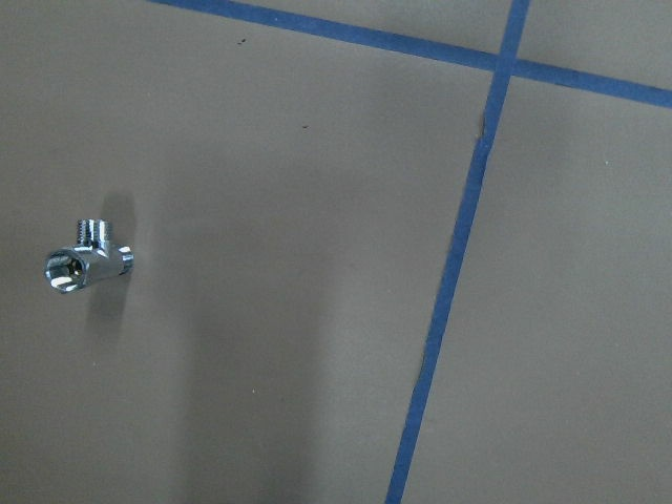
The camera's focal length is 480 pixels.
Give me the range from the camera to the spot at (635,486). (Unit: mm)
About 306 millimeters
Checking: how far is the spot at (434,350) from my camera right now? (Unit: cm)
About 30.8 centimeters
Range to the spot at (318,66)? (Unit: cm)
About 29.6 centimeters
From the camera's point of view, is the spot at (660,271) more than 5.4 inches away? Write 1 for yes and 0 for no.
1
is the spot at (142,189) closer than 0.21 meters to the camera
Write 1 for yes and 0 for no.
0
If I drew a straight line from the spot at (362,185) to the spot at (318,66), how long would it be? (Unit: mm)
About 77 millimeters
